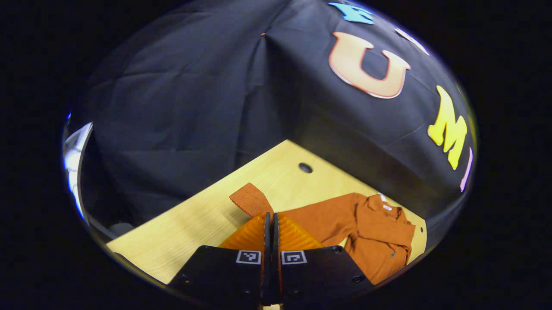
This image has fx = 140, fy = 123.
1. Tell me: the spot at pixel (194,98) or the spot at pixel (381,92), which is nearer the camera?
the spot at pixel (381,92)
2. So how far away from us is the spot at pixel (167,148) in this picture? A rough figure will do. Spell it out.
four hundred thirty-seven millimetres
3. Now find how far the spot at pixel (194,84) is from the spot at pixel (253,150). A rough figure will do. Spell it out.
four hundred thirty-three millimetres
